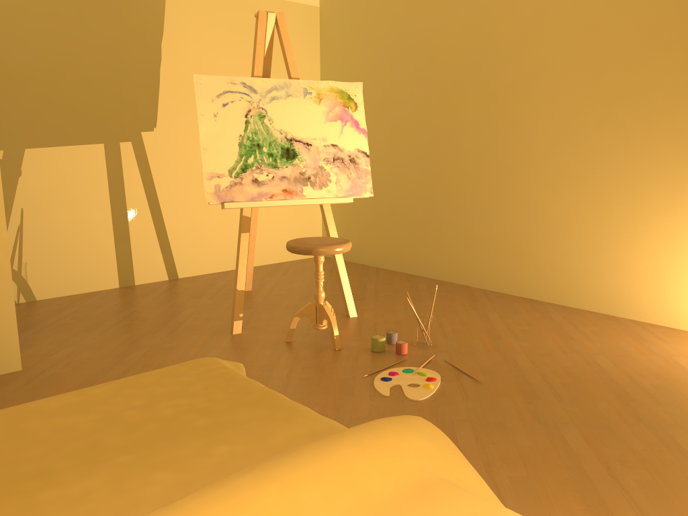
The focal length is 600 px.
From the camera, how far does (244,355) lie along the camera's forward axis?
3.04 metres

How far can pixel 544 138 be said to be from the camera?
3.92 metres

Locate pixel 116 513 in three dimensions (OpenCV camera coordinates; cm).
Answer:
(-39, 44, 101)

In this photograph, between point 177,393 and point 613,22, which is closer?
point 177,393

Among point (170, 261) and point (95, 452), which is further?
point (170, 261)

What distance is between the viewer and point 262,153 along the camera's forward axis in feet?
11.2

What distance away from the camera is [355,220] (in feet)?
17.7

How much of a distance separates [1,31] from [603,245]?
4043 millimetres

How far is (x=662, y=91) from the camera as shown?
3.34 m

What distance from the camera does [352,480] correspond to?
1.06 metres

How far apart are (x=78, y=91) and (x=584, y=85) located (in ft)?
11.0

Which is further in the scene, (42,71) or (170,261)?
(170,261)

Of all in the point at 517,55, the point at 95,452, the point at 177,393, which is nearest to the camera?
the point at 95,452

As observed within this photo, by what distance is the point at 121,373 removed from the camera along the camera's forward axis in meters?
2.80

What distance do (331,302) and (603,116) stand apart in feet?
6.81

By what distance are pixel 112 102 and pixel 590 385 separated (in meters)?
3.66

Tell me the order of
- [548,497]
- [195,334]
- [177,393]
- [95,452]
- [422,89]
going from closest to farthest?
[95,452]
[177,393]
[548,497]
[195,334]
[422,89]

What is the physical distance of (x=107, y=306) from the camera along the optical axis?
3.98 metres

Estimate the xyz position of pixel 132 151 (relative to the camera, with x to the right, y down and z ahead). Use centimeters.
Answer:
(-158, -80, 446)

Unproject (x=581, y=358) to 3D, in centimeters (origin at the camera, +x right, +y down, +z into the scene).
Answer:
(118, 50, 297)

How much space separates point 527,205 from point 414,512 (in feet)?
11.0

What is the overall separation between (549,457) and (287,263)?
3720 mm

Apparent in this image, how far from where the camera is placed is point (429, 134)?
4635mm
